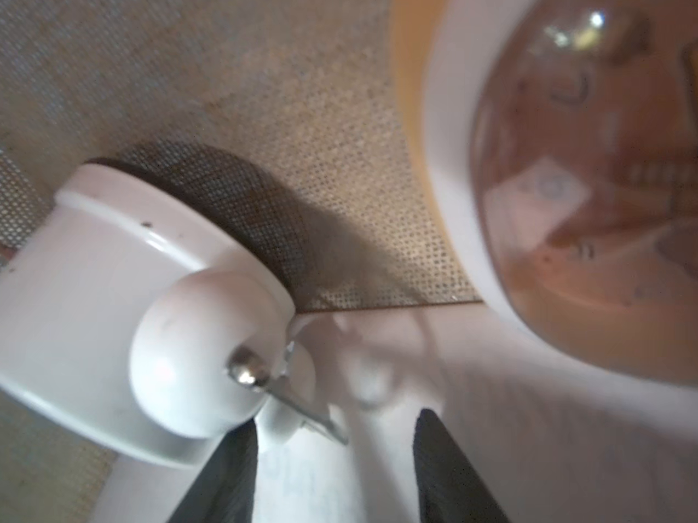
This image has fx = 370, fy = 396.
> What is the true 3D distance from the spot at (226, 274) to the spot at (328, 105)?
Approx. 4.5 cm
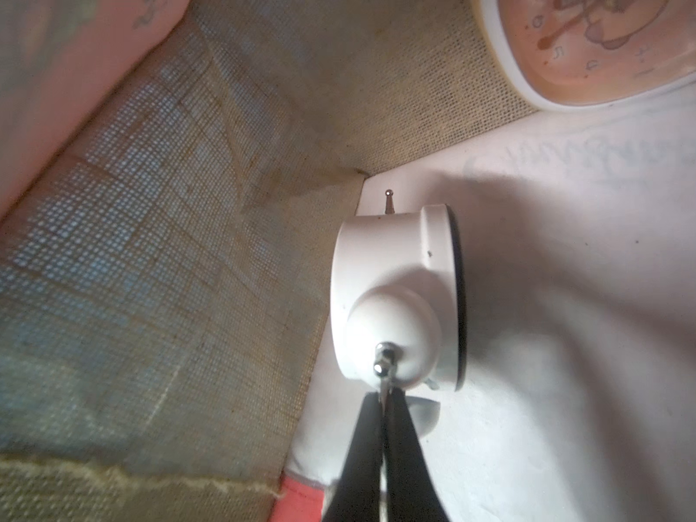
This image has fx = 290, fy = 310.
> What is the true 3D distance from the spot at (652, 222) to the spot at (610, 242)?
Approx. 1.5 cm
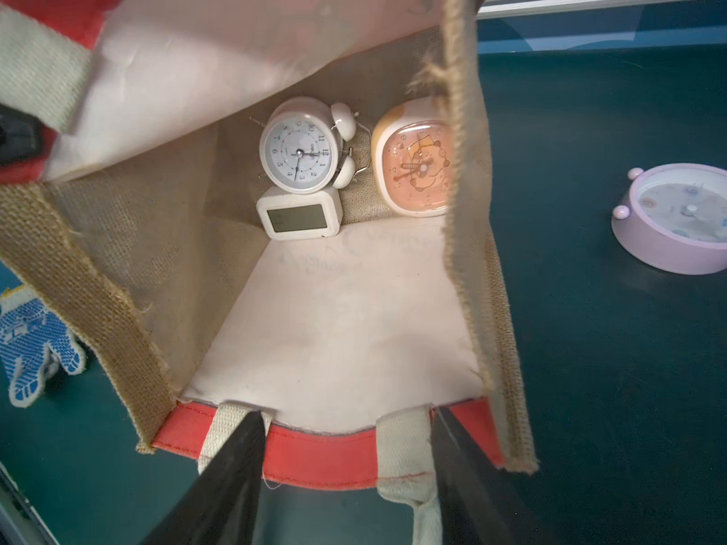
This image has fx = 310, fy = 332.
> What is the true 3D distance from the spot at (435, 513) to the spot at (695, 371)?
Approx. 20.7 cm
